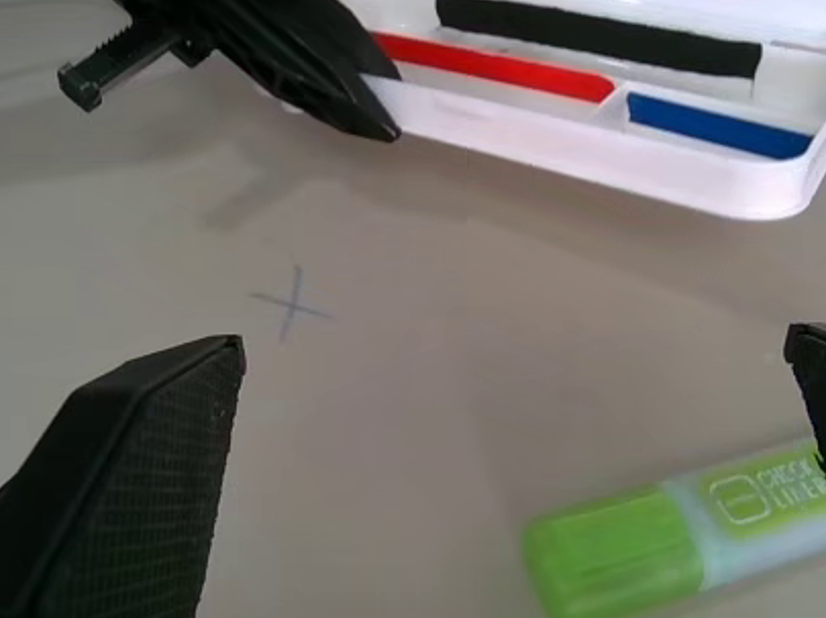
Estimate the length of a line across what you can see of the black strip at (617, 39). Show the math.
Physical size ≈ 14.0 cm
Opposite edges: (437, 8), (758, 64)
Size in pixels = sqrt((758 - 437)^2 + (64 - 8)^2) = 326 px
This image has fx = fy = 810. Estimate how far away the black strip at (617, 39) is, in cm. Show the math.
Distance from the camera = focal length * physical size / size in pixels = 810 * 14.0 / 326 = 34.8 cm
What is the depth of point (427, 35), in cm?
36.4
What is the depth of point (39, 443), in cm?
6.8
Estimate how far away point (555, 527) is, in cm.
17.5
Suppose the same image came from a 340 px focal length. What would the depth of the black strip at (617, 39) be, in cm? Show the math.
Distance from the camera = focal length * physical size / size in pixels = 340 * 14.0 / 326 = 14.6 cm
